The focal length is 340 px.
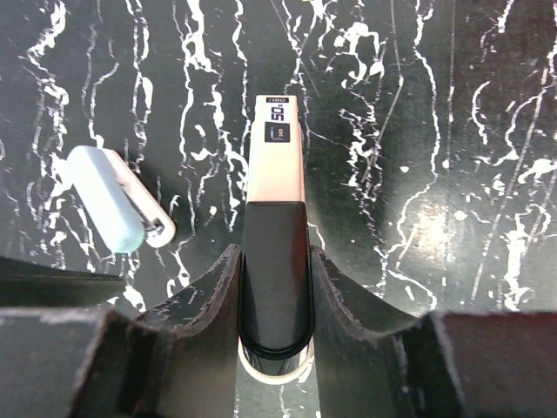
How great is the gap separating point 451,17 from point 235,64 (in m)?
0.157

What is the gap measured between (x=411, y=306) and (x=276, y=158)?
158 mm

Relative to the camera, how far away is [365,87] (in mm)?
243

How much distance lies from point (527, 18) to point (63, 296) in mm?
333

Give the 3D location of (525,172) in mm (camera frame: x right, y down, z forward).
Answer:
(157, -26, 217)

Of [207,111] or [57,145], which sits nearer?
[207,111]

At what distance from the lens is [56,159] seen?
1.112ft

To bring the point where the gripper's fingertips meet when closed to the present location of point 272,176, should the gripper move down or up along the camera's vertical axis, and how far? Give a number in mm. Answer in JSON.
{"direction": "up", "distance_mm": 36}

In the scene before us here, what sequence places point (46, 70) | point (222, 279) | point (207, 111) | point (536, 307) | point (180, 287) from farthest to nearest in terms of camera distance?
point (46, 70)
point (180, 287)
point (207, 111)
point (536, 307)
point (222, 279)

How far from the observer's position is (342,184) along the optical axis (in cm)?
25.4

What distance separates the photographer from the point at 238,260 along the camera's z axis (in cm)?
12.4

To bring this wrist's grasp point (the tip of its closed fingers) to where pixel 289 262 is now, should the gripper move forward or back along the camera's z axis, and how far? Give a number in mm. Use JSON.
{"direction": "back", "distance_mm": 18}

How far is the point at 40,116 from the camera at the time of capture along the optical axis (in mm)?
341

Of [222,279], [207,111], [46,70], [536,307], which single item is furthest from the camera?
[46,70]

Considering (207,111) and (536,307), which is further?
(207,111)

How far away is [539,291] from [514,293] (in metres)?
0.014

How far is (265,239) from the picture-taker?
137mm

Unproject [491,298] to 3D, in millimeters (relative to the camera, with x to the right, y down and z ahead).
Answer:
(142, 58, 230)

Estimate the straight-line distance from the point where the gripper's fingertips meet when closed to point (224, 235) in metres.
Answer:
0.146

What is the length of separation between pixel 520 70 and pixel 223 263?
22.4cm

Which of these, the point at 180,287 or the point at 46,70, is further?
the point at 46,70

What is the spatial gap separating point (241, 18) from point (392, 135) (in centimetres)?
15.0

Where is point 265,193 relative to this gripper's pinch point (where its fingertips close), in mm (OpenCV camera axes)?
(-5, -28, 2)

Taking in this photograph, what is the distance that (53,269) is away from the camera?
0.198 metres

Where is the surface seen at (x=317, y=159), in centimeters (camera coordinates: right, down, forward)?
(2.7, -4.0, 25.8)

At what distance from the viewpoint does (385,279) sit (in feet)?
0.822

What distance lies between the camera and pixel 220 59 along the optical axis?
275mm
